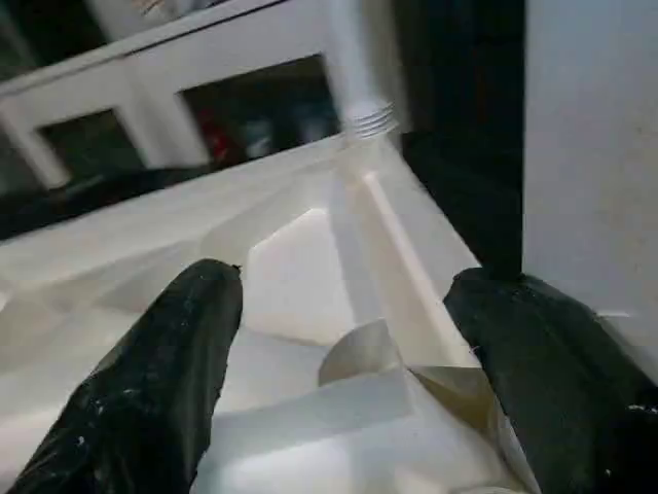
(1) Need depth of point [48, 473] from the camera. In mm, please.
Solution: Around 51 mm.
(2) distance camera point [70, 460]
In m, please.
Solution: Around 0.052 m.
